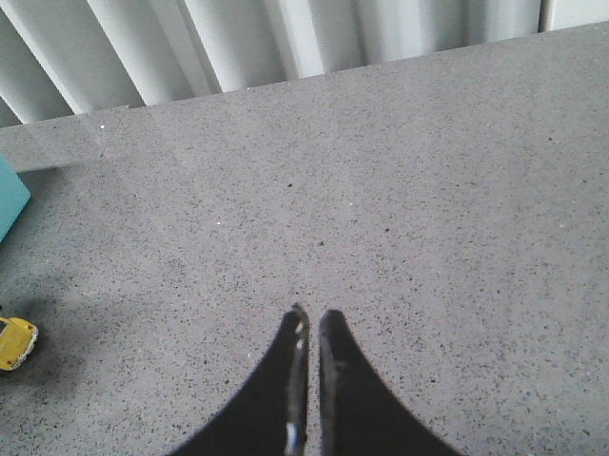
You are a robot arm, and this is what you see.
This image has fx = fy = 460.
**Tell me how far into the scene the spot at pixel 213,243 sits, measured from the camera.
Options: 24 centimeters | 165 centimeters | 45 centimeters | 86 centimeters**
45 centimeters

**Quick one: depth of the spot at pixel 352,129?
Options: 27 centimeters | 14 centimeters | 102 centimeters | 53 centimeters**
53 centimeters

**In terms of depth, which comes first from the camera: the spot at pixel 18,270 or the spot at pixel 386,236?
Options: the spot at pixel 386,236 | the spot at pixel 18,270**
the spot at pixel 386,236

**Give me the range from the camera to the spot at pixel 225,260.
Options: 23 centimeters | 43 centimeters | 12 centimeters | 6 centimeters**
43 centimeters

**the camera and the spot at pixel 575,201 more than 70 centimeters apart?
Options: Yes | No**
No

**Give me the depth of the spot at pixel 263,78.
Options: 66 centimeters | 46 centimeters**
66 centimeters

